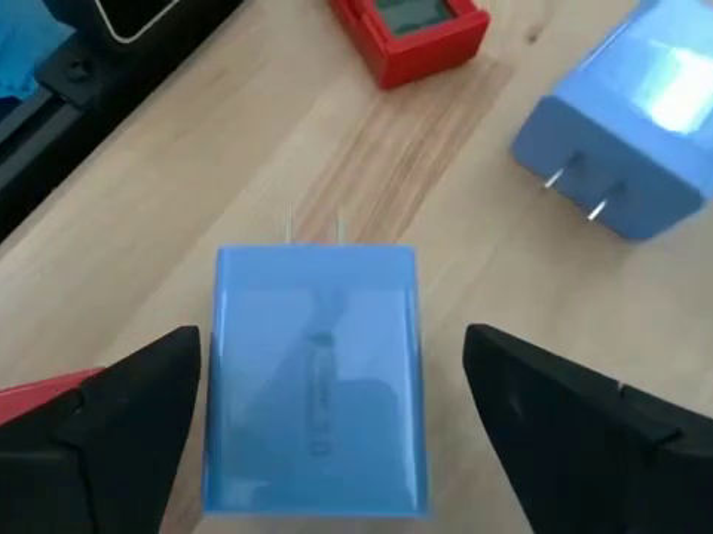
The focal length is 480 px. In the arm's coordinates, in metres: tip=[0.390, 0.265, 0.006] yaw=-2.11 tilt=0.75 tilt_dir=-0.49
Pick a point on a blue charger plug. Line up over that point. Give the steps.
Blue charger plug: at (643, 128)
Where the gripper would land: (340, 347)
Offset right in the image: about 0.075 m
Offset up in the image: about 0.052 m
Image right, in the arm's axes = (cos(yaw), sin(yaw)) = (cos(-2.11), sin(-2.11)) = (-0.513, -0.858)
Image up, in the arm's axes = (-sin(yaw), cos(yaw)) = (0.858, -0.513)
Move = offset right * image right + offset up * image up = 0.075 * (-0.513, -0.858) + 0.052 * (0.858, -0.513) = (0.006, -0.091) m
New position = tip + move = (0.390, 0.265) + (0.006, -0.091) = (0.396, 0.174) m
Length of the move = sqrt(0.006^2 + (-0.091)^2) = 0.091 m
Lined up before the move (within 0.02 m)? 0.091 >= 0.02, so no
